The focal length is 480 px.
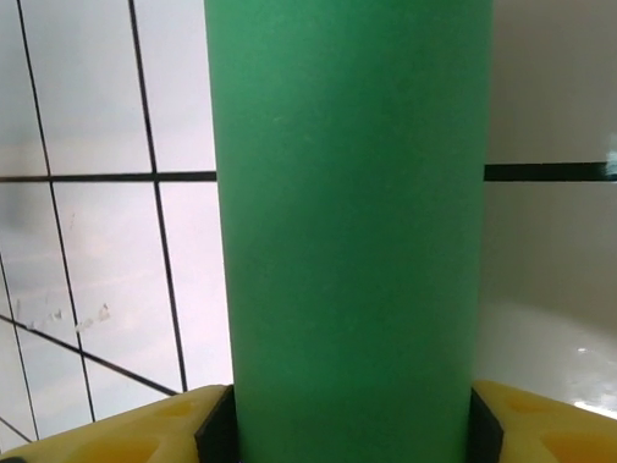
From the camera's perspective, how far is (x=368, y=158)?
0.062 m

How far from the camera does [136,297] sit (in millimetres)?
231

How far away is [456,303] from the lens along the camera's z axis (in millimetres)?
71

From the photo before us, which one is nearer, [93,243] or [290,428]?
[290,428]

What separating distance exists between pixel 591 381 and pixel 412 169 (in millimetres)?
79

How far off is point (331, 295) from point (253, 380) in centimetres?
2.2

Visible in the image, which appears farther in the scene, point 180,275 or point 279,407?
point 180,275

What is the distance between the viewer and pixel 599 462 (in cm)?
6.7

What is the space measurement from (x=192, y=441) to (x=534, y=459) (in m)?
0.047

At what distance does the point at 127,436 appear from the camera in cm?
7.2

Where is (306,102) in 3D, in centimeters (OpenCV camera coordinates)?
(0.0, -1.6, 6.1)

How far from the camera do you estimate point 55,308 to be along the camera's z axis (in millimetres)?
295

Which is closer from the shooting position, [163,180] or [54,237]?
[163,180]

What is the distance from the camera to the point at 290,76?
0.201ft

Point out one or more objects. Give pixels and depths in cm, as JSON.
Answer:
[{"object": "sheet", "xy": [350, 176], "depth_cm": 6.2}]

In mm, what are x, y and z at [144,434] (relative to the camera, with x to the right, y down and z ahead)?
(-24, 30, 73)

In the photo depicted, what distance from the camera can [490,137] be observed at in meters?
0.110
